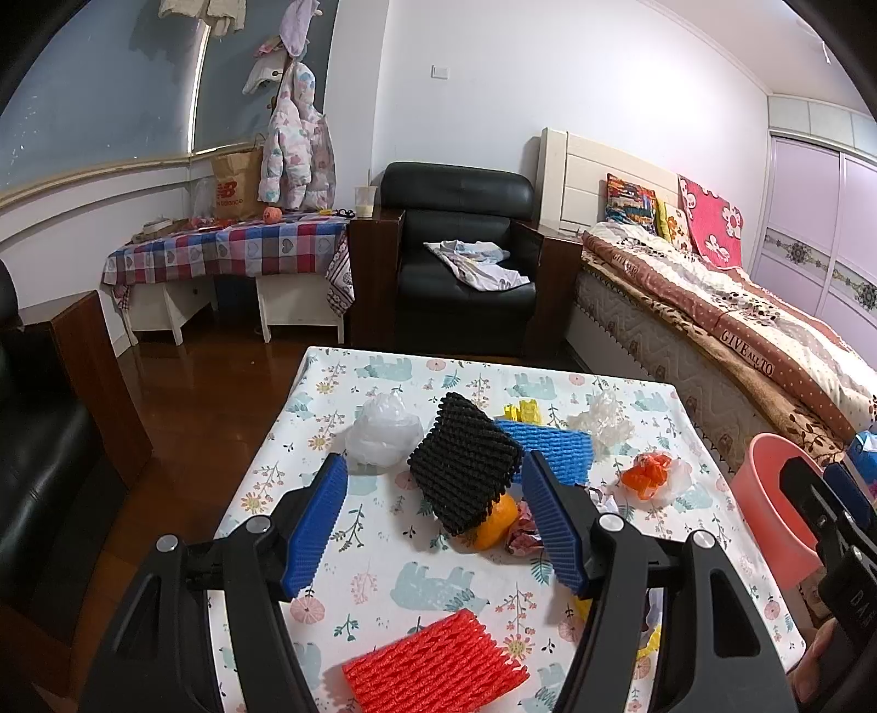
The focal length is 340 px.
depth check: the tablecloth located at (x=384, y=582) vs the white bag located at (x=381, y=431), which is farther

white bag

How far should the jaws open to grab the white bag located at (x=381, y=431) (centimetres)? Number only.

6.2

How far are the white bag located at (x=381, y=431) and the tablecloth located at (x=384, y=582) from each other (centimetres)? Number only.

12.0

